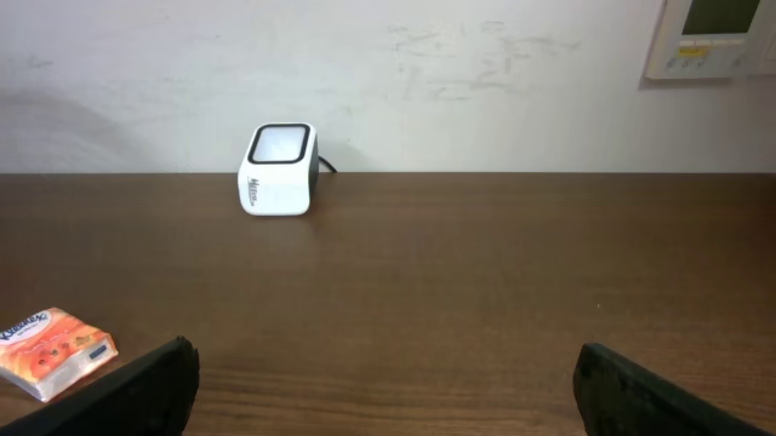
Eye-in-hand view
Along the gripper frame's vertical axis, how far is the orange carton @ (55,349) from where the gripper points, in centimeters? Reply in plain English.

The up/down offset of the orange carton @ (55,349) from the tool axis, in gripper coordinates, is 13.7 cm down.

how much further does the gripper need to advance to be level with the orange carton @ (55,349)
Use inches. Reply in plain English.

In the pointing direction, the distance still to close between the jaws and the orange carton @ (55,349) is 5.8 in.

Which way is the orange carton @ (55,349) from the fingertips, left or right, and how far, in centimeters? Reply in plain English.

The left/right gap between the gripper fingers and the orange carton @ (55,349) measures 24.3 cm left.

